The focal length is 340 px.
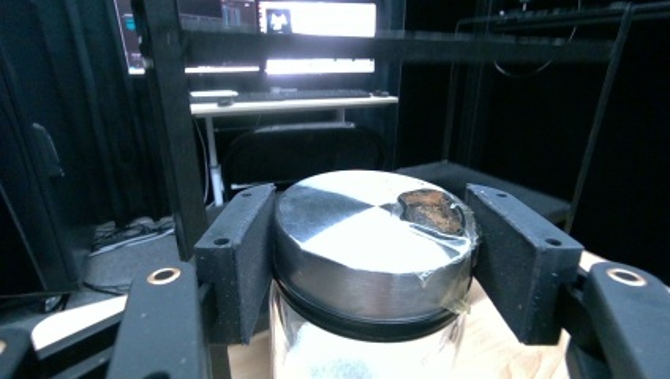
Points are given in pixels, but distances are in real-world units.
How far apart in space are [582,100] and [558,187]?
1.055 feet

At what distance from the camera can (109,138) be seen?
1978 mm

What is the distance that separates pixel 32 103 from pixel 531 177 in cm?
198.1

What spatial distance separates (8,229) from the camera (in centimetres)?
118.4

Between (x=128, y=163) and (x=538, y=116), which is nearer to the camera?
(x=538, y=116)

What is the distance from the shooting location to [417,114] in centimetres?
180.6

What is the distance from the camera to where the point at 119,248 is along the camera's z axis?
1932 millimetres

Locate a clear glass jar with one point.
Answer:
(372, 237)

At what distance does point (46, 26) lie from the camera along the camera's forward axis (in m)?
1.666

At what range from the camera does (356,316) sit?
0.242 ft

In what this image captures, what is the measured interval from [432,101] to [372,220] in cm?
173.2

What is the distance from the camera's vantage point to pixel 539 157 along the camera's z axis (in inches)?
52.71

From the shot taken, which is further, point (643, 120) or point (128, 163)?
point (128, 163)

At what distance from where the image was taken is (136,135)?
6.673 feet

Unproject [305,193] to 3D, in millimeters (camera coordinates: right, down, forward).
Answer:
(-9, 1, 103)

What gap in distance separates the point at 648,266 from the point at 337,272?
4.647 feet

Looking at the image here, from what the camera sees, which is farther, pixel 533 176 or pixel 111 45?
pixel 111 45

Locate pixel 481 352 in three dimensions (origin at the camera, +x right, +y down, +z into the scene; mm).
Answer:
(140, 157, 328)
